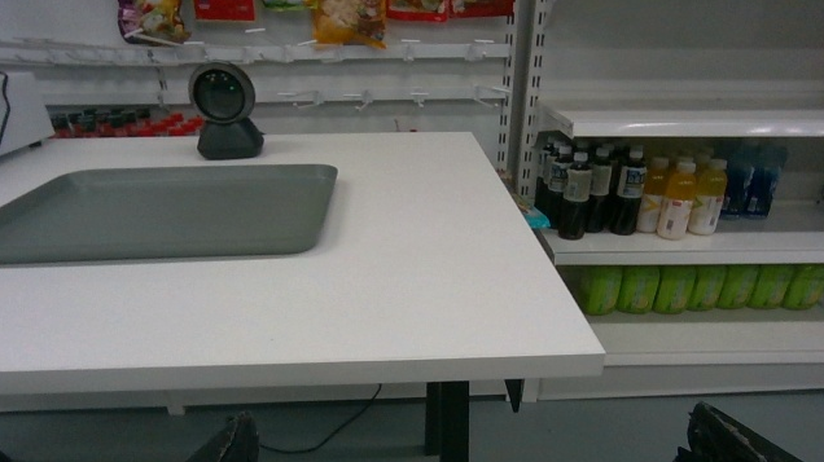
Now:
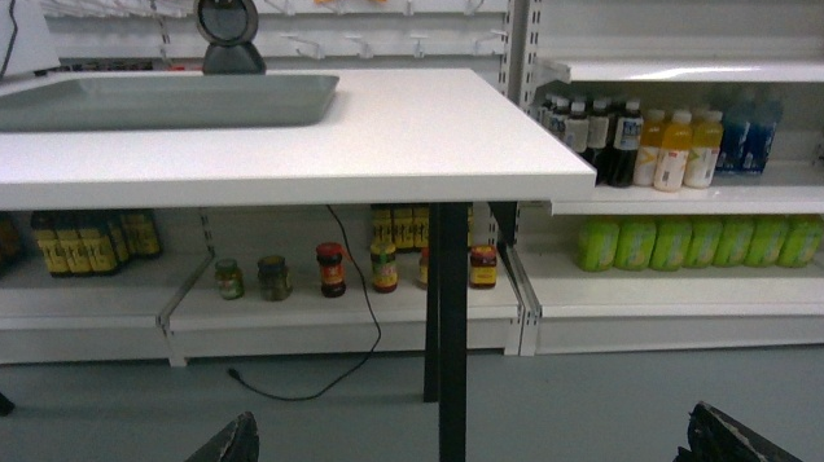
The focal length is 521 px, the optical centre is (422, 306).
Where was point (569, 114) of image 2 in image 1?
[572, 163]
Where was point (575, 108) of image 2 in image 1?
[578, 158]
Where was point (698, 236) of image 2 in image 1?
[702, 280]
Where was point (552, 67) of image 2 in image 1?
[555, 118]
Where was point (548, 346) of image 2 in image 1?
[550, 392]
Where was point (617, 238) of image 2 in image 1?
[620, 283]
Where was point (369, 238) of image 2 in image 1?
hidden
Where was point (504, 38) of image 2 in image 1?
[506, 81]
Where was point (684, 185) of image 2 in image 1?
[688, 232]
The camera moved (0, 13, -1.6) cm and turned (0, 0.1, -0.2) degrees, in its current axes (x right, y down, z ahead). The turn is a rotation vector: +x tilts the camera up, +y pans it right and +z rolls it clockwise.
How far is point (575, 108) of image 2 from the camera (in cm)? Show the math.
Same point in image 1: (578, 158)
Lens distortion: small
Corrected for the turn = (578, 158) rotated by (0, -0.1, 0.2) degrees = (578, 159)
Shift in y = 159 − 108 = 51 px
Pixels from centre = 159 − 306 = -147 px
Depth = (focal length × move down − pixels from centre × move ahead) / shift = (521 × 13 − (-147) × (-1.6)) / 51 = (6773 − 235.2) / 51 = 6537.8 / 51 = 128.2 cm
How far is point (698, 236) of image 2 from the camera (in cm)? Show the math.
Same point in image 1: (702, 280)
Lens distortion: small
Corrected for the turn = (702, 280) rotated by (0, -0.1, 0.2) degrees = (701, 281)
Shift in y = 281 − 236 = 45 px
Pixels from centre = 281 − 306 = -25 px
Depth = (focal length × move down − pixels from centre × move ahead) / shift = (521 × 13 − (-25) × (-1.6)) / 45 = (6773 − 40) / 45 = 6733 / 45 = 149.6 cm
